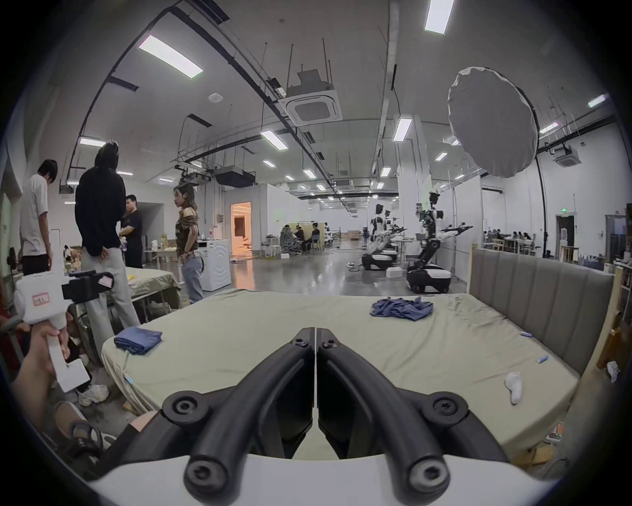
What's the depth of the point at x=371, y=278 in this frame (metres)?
3.746 m
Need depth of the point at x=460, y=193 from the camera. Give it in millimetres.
2659 mm
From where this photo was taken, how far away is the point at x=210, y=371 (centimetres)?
49.1 cm
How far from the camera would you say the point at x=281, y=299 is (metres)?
1.267 m
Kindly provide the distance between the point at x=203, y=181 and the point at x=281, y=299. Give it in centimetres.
792.6 cm
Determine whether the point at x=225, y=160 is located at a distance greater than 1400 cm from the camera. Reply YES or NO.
NO
